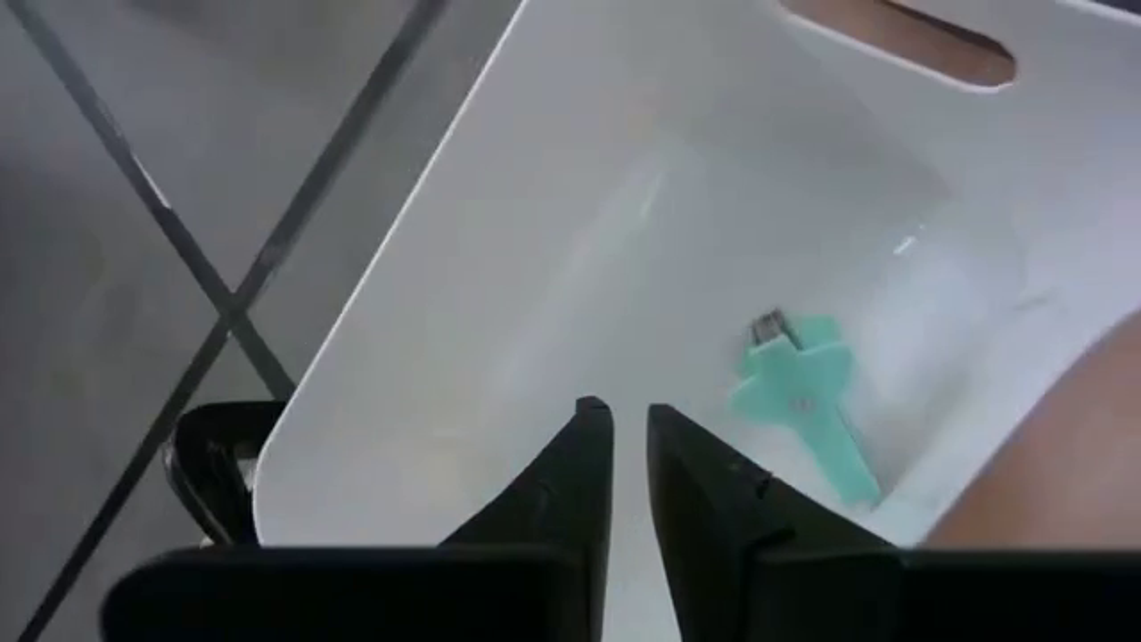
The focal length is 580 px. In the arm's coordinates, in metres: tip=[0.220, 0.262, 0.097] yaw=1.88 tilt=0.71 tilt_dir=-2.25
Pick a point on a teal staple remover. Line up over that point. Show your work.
Teal staple remover: pixel (806, 396)
Spot straight below the gripper: (737, 443)
Error right in the picture ~ 0.025 m
Error up in the picture ~ 0.015 m
Picture right, in the arm's axes = (cos(yaw), sin(yaw)) = (cos(1.88), sin(1.88)) = (-0.304, 0.953)
Picture up, in the arm's axes = (-sin(yaw), cos(yaw)) = (-0.953, -0.304)
Move = error right * picture right + error up * picture up = 0.025 * (-0.304, 0.953) + 0.015 * (-0.953, -0.304) = (-0.022, 0.019) m
Goal = tip + move = (0.220, 0.262) + (-0.022, 0.019) = (0.198, 0.281) m
Length of the move = sqrt((-0.022)**2 + 0.019**2) = 0.029 m
Lined up already (within 0.02 m)? 0.029 >= 0.02, so no
